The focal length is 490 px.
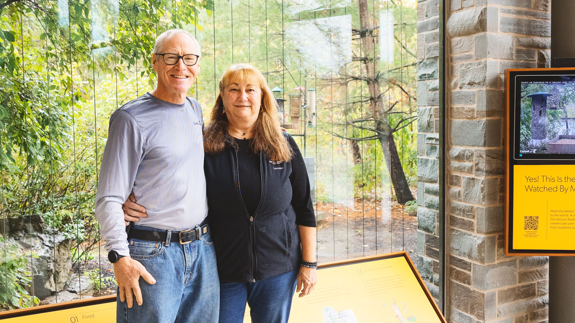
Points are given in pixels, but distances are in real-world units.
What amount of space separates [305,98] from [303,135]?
0.67 ft

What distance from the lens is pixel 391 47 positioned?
3.06 m

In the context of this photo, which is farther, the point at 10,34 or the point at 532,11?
the point at 532,11

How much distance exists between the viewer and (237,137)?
191cm

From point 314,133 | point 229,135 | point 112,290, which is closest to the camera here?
point 229,135

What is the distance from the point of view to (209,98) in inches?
98.8

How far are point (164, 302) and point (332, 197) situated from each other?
1.45 meters

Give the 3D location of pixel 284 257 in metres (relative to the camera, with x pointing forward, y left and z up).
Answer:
(1.92, 0.01, -0.38)

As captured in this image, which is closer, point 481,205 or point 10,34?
point 10,34

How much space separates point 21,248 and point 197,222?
3.00 ft

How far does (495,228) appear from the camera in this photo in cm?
294

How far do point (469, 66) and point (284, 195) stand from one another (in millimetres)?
1650

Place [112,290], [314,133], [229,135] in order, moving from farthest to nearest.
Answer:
1. [314,133]
2. [112,290]
3. [229,135]

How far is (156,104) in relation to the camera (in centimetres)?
170

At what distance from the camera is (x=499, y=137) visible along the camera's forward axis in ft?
9.54

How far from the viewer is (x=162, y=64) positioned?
1693 mm

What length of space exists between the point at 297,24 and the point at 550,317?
232 cm

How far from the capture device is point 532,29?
2.99 m

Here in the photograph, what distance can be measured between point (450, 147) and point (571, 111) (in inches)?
26.3

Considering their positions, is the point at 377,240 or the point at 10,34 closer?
the point at 10,34

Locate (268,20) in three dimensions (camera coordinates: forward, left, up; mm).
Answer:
(2659, 102, 757)

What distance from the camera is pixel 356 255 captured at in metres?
3.00

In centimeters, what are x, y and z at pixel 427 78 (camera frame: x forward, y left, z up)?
(315, -88, 53)
